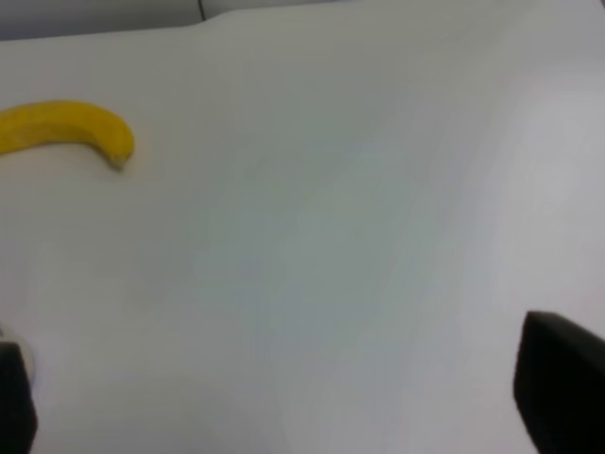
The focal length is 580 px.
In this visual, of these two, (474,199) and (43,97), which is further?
(43,97)

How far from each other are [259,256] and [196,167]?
0.108 m

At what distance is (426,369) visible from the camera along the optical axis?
38.1 centimetres

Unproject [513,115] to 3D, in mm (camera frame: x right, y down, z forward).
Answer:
(179, -107, 509)

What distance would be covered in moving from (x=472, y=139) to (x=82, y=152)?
0.335 m

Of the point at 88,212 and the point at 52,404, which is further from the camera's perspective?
the point at 88,212

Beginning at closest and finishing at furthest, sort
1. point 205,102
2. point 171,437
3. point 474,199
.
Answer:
point 171,437 < point 474,199 < point 205,102

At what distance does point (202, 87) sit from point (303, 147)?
0.407ft

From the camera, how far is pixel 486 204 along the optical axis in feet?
1.493

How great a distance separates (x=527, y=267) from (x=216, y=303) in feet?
0.741

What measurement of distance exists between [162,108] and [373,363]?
1.006 feet

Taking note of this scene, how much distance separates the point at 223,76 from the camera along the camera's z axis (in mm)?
554

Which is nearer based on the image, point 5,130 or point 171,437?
point 171,437

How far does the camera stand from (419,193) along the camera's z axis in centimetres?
46.4

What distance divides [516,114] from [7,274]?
0.435m

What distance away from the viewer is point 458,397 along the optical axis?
370 millimetres

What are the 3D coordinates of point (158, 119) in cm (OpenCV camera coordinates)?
(-13.5, -10.8, 52.5)

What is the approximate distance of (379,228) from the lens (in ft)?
1.464

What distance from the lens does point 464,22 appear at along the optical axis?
58.4 centimetres

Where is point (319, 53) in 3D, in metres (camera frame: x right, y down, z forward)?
(0.010, -0.180, 0.566)

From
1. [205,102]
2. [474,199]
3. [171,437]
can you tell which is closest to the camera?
[171,437]

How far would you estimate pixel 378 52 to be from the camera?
56.3 cm

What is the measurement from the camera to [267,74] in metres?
0.553
